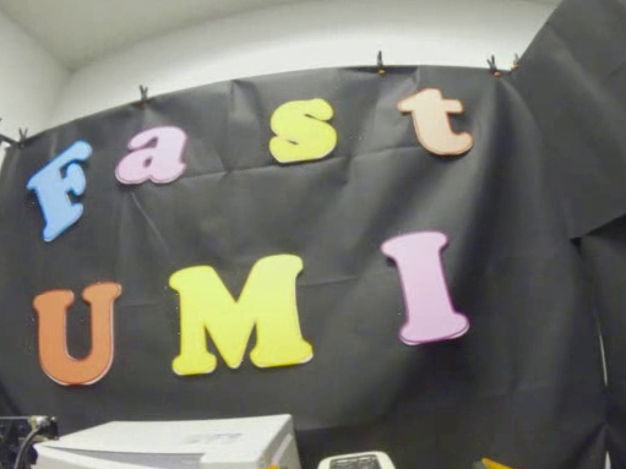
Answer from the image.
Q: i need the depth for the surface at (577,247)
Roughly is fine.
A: about 87 cm
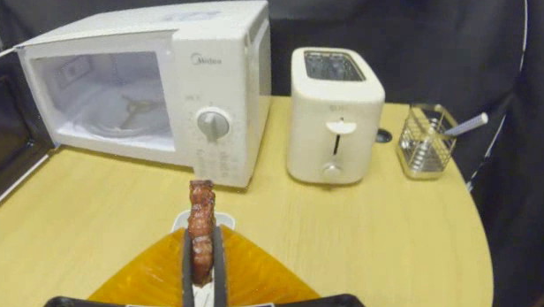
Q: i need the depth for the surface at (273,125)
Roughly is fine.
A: about 58 cm
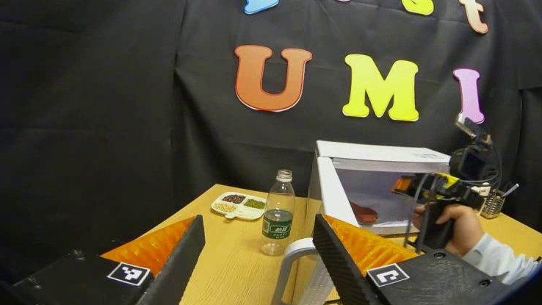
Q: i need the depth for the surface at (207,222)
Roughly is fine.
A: about 59 cm
